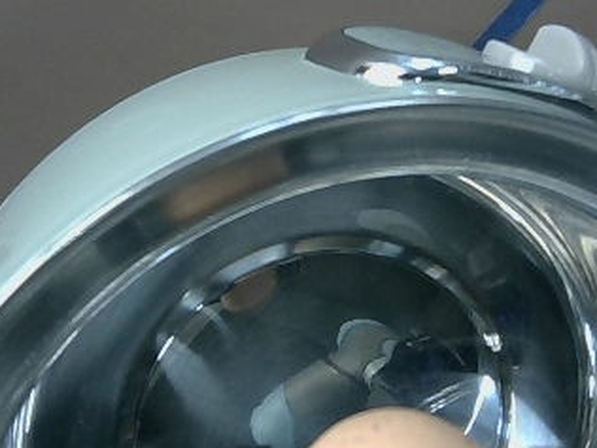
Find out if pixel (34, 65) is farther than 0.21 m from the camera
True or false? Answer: True
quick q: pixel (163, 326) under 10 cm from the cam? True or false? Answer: False
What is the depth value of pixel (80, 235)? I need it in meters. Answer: Depth: 0.181 m.
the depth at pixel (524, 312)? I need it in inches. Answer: The camera is 11.2 in from pixel (524, 312).
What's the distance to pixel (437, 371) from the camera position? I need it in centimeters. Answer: The camera is 29.9 cm from pixel (437, 371).
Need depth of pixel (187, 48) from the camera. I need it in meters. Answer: Roughly 0.297 m.
